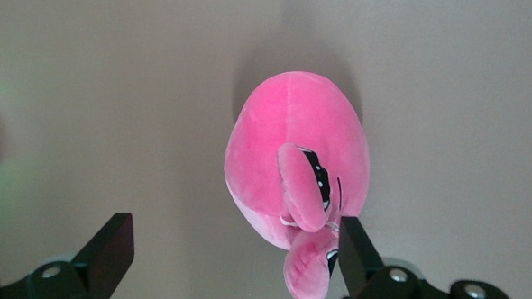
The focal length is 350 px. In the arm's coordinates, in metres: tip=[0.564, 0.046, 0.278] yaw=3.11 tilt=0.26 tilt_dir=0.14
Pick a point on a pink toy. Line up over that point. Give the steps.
Pink toy: pixel (297, 164)
Where the gripper would land: (275, 177)
Offset right in the image ~ 0.016 m
Offset up in the image ~ 0.010 m
Image right, in the arm's axes = (cos(yaw), sin(yaw)) = (cos(3.11), sin(3.11)) = (-1.000, 0.032)
Image up, in the arm's axes = (-sin(yaw), cos(yaw)) = (-0.032, -1.000)
Move = offset right * image right + offset up * image up = 0.016 * (-1.000, 0.032) + 0.010 * (-0.032, -1.000) = (-0.016, -0.009) m
Target = tip + move = (0.564, 0.046) + (-0.016, -0.009) = (0.548, 0.037) m
Distance to move = sqrt((-0.016)**2 + (-0.009)**2) = 0.018 m
Lined up before the move (within 0.02 m)? 0.018 < 0.02, so yes
